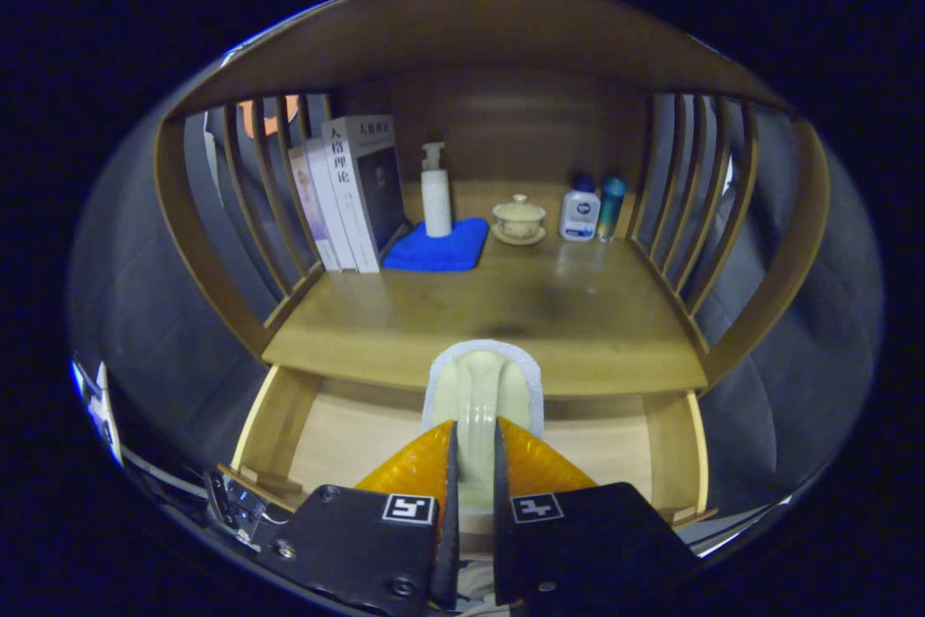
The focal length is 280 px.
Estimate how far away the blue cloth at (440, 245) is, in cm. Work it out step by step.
True size: about 13.7 cm
Opposite edges: (391, 249), (483, 243)
Apparent size = sqrt((483 - 391)^2 + (249 - 243)^2) = 92 px
Distance from the camera = focal length * true size / apparent size = 280 * 13.7 / 92 = 41.7 cm
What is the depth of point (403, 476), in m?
0.08
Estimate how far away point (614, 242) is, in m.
0.45
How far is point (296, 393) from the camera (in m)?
0.30
